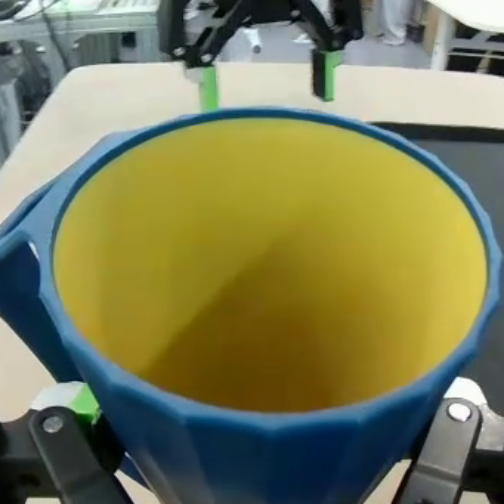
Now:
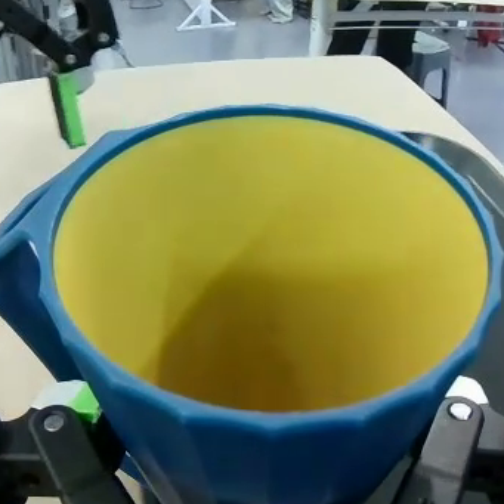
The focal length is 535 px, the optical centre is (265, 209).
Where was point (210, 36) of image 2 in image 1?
hidden
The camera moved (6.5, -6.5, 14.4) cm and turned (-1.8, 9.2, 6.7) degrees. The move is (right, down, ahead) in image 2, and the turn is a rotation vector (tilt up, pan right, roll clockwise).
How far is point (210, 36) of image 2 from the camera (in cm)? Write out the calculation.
Same point in image 1: hidden, so can't triangulate
Depth by eye ≈ 309.3 cm
